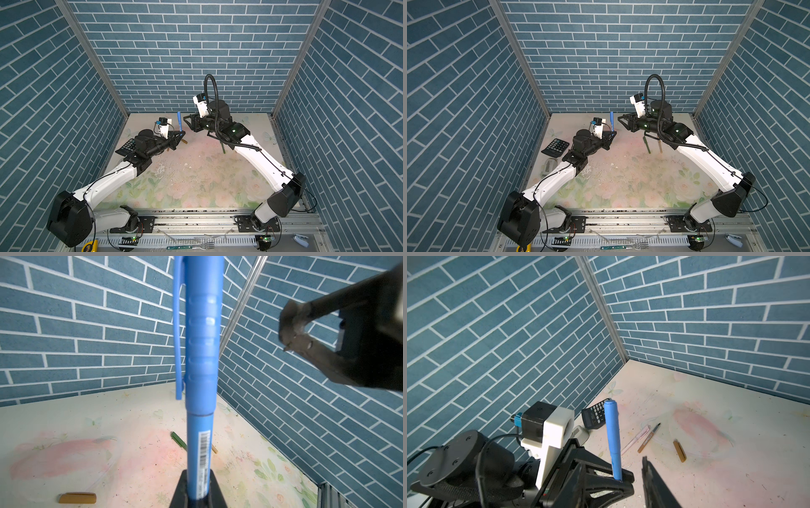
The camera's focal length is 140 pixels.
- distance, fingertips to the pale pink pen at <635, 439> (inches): 17.3
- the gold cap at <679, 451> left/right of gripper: right
